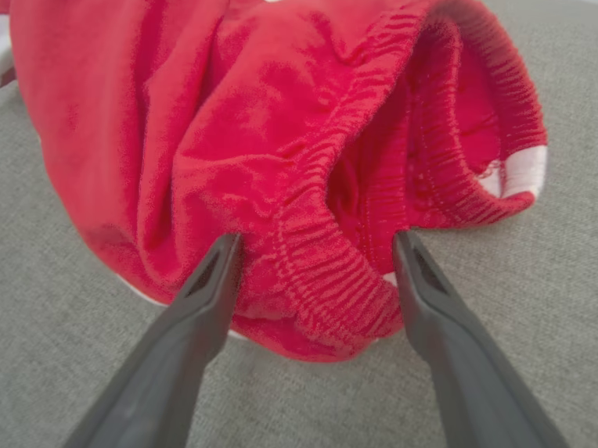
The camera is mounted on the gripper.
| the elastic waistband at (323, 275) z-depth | 10.3 centimetres |
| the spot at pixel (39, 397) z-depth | 13.2 centimetres |
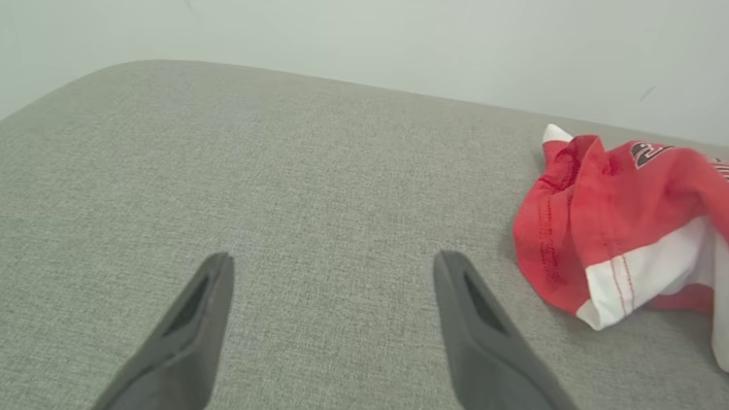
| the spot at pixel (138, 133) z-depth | 34.4 centimetres |
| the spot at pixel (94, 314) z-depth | 20.9 centimetres |
